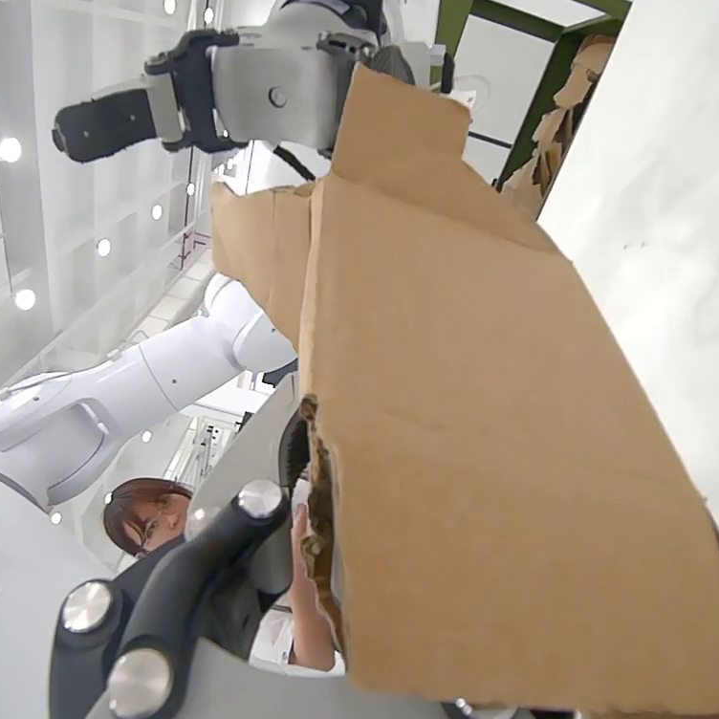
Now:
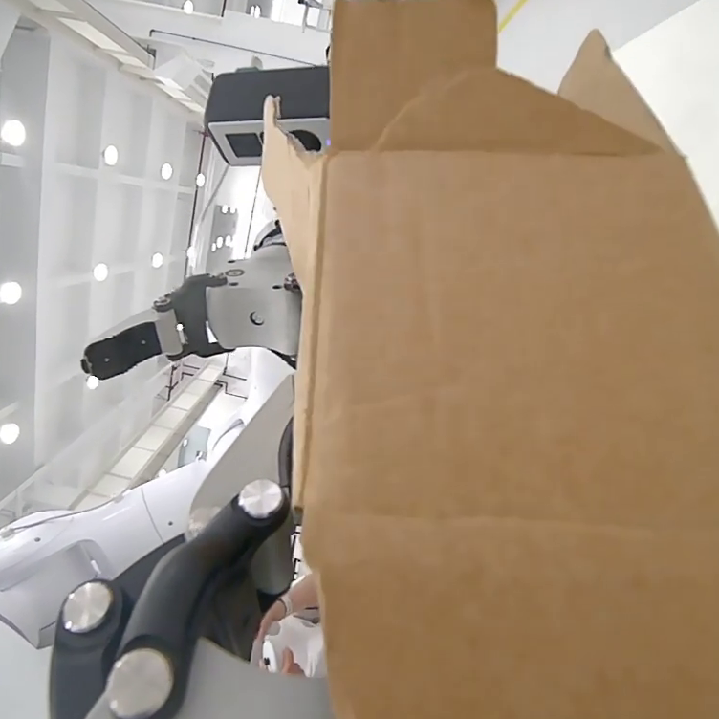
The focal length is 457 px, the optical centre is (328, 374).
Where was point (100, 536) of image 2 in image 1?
[102, 395]
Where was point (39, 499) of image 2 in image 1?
[61, 364]
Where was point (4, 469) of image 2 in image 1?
[25, 335]
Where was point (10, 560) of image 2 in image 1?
[9, 420]
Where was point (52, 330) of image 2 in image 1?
[56, 193]
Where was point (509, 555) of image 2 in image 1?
moved
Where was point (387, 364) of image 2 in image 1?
moved
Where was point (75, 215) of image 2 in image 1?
[70, 60]
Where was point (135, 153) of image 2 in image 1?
out of view
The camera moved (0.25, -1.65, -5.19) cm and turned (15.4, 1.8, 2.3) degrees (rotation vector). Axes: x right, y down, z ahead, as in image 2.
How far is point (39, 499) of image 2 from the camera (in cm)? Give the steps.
In image 1: (61, 364)
Lens distortion: small
Corrected for the turn = (61, 364) rotated by (-15.4, -1.8, -2.3) degrees = (34, 502)
Shift in x = 34 − 39 = -5 px, too small to triangulate
Depth ≈ 527.5 cm
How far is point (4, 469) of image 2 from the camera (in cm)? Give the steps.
In image 1: (25, 335)
Lens distortion: small
Corrected for the turn = (25, 335) rotated by (-15.4, -1.8, -2.3) degrees = (-1, 472)
Shift in x = -1 − 4 = -5 px, too small to triangulate
Depth ≈ 490.7 cm
